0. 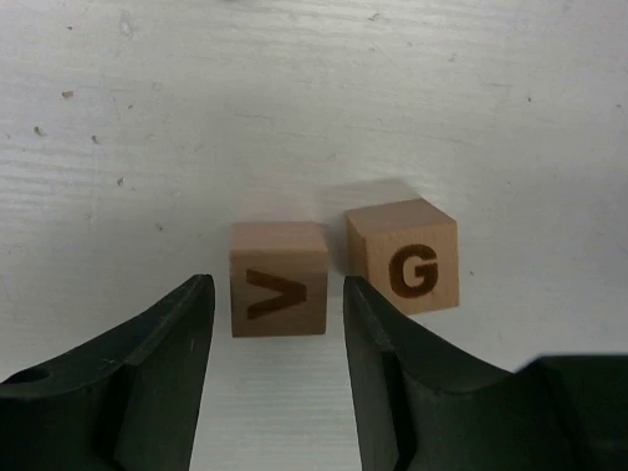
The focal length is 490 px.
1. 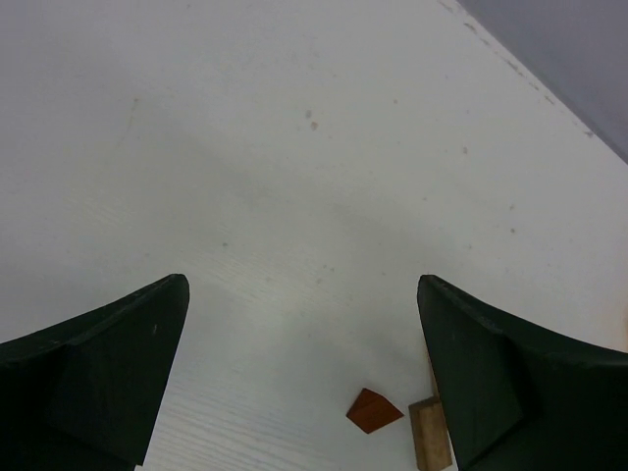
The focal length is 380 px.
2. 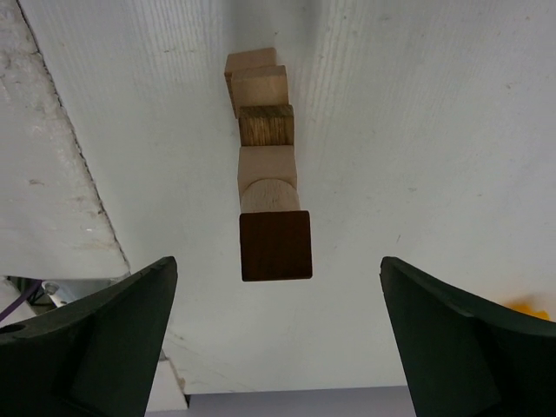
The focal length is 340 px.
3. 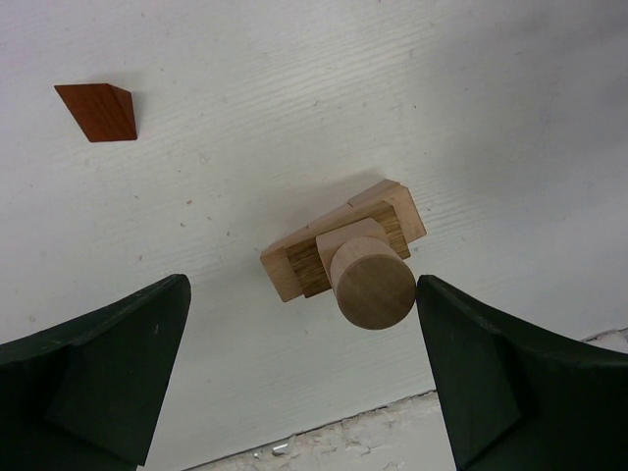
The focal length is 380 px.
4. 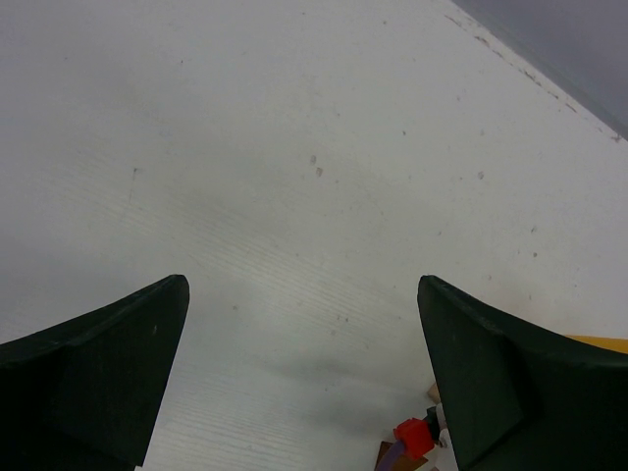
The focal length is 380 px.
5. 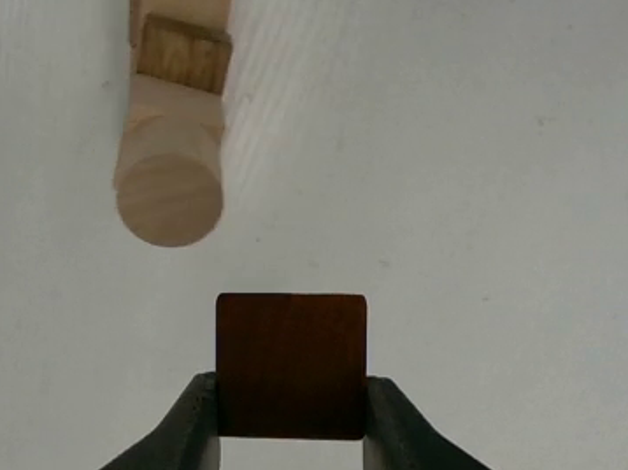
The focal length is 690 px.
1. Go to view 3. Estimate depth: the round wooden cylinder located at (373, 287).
13.5 centimeters
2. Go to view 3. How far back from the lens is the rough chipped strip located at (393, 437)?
28.4 centimeters
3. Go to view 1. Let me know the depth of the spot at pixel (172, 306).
13.4 centimeters
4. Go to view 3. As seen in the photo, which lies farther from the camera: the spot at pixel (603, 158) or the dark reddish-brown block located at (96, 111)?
The spot at pixel (603, 158)
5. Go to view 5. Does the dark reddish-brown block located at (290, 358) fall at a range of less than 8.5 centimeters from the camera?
No
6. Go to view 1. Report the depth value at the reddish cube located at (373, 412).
32.7 centimeters
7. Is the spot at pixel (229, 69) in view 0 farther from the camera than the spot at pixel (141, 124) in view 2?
No
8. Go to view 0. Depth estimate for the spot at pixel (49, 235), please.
16.4 centimeters
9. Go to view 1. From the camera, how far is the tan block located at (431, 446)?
35.1 centimeters
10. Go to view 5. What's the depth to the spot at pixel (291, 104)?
30.8 centimeters
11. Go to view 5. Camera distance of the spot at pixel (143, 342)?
36.0 centimeters
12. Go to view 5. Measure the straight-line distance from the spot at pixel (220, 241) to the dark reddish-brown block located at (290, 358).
20.9 centimeters
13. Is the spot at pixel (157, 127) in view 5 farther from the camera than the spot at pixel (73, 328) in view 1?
Yes
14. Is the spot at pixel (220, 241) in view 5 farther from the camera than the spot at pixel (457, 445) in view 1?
Yes
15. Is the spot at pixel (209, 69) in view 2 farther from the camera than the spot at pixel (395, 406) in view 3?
No
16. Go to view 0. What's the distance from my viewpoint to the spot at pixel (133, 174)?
16.1 centimeters
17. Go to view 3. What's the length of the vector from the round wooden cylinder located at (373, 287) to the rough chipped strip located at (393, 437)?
20.2 centimeters
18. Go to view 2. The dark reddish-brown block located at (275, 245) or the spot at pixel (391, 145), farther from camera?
The spot at pixel (391, 145)
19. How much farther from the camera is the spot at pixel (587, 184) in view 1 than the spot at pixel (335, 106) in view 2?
27.0 centimeters
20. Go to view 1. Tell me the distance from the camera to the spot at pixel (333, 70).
35.9 centimeters
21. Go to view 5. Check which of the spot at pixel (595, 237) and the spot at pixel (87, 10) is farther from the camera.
The spot at pixel (595, 237)
